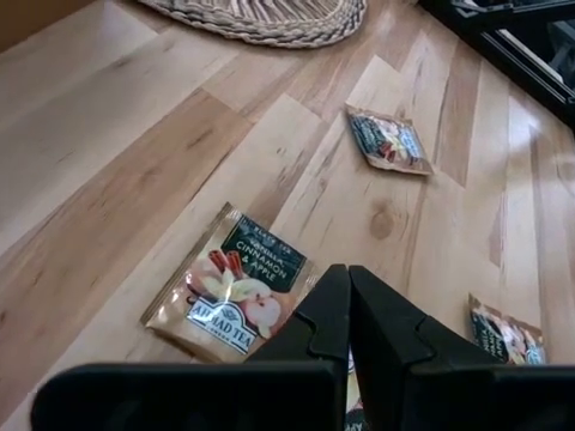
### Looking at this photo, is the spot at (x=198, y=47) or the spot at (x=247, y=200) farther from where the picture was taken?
The spot at (x=198, y=47)

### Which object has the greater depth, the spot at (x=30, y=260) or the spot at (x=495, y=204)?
The spot at (x=495, y=204)

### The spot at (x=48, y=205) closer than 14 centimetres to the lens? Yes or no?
No

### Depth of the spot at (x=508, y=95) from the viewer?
50.2 centimetres

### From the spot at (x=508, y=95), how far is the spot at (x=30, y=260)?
55.5 centimetres

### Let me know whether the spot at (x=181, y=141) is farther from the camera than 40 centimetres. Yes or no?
No

